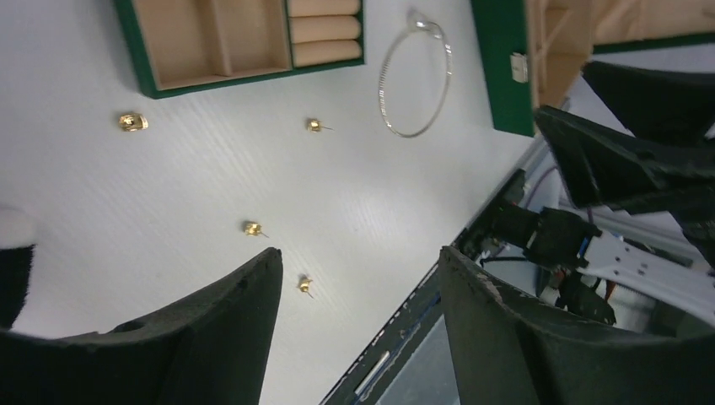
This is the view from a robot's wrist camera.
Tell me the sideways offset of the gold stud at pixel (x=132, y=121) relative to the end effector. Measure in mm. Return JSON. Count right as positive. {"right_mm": -127}
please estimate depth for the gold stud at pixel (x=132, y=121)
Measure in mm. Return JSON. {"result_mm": 202}
